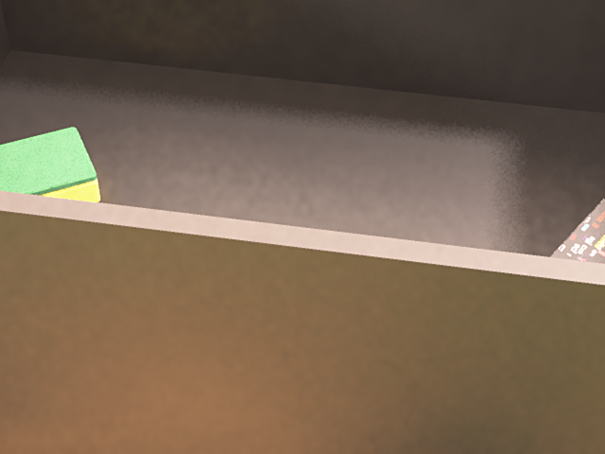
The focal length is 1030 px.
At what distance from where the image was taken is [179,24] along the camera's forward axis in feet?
2.73

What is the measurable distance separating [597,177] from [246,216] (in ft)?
0.88

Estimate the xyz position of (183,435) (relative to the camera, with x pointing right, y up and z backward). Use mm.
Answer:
(-63, -111, -546)

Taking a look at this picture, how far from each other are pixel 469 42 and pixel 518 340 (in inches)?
16.01

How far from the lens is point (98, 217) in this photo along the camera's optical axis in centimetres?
43.8

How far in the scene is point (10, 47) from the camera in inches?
34.40

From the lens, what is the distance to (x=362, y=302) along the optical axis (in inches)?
17.66

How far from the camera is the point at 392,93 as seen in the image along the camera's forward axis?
849 mm

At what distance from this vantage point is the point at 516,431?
0.50 m

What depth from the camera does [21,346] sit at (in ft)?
1.67

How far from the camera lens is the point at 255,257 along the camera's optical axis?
1.435ft

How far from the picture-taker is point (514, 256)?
1.408 feet

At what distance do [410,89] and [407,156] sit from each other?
7.9cm

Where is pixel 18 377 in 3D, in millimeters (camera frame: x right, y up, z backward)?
(-147, -78, -529)

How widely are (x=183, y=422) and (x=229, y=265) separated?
130 mm

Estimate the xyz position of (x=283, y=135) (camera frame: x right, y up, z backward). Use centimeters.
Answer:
(-1.5, 7.2, -80.8)

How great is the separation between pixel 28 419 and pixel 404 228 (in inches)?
12.08
